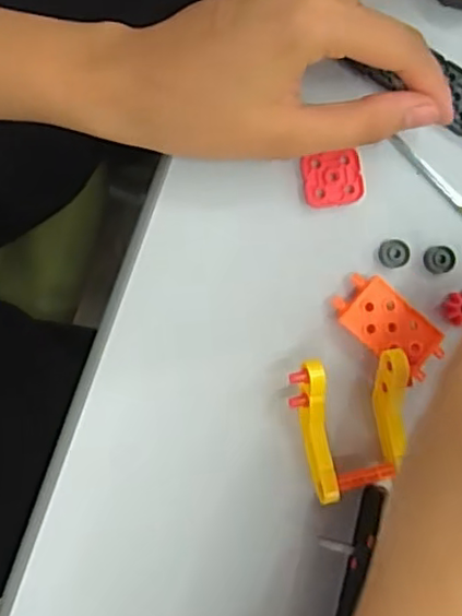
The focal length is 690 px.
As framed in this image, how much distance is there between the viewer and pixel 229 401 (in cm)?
30.1

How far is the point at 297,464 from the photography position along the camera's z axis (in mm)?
300

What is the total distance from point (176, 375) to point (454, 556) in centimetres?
13.4

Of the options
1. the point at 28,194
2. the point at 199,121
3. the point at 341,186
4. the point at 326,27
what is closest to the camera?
the point at 326,27

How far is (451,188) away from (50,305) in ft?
1.208

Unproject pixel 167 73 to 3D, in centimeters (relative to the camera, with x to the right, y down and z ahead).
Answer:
(-2.4, -8.9, 25.2)

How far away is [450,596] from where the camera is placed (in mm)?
204

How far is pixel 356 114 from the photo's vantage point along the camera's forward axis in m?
0.261

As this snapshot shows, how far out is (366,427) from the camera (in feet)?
0.990

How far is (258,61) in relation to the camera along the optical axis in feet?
0.784

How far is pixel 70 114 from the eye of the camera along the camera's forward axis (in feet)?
0.912

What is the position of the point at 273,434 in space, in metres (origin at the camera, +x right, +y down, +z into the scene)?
(0.018, 0.051, 0.301)

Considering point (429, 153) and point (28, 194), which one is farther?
point (28, 194)

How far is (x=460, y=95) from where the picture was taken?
0.996ft

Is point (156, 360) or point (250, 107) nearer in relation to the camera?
point (250, 107)

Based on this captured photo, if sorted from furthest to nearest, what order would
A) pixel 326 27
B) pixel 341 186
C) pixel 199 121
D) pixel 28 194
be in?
pixel 28 194 > pixel 341 186 > pixel 199 121 > pixel 326 27

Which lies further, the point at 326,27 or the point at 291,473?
the point at 291,473

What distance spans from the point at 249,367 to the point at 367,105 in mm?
119

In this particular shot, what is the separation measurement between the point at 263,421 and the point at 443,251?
106 mm

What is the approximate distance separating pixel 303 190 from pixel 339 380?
3.26 inches

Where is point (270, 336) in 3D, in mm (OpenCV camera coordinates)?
(17, 11, 301)

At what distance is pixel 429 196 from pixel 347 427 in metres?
0.107

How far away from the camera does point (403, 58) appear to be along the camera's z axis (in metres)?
0.253
